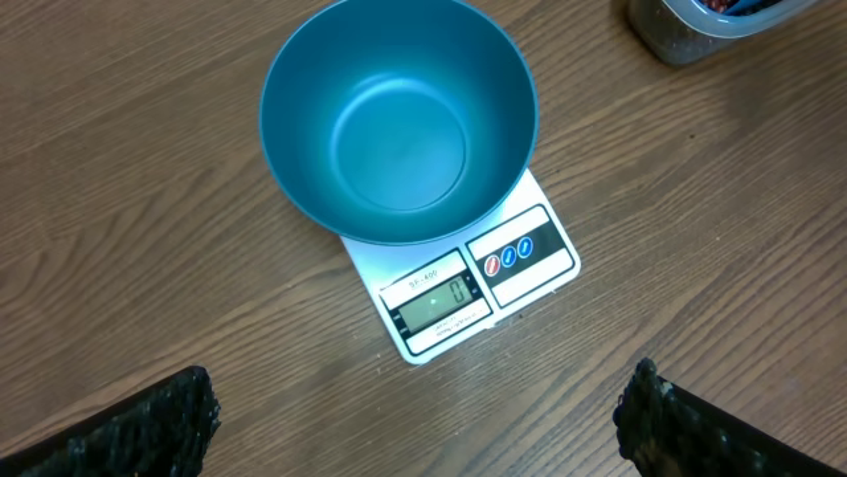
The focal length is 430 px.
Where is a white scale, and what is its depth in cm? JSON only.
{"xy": [451, 284], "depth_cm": 31.8}
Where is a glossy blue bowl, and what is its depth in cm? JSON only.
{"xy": [399, 110], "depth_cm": 32.9}
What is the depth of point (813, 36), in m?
0.385
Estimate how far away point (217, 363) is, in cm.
32.3
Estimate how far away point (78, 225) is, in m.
0.346
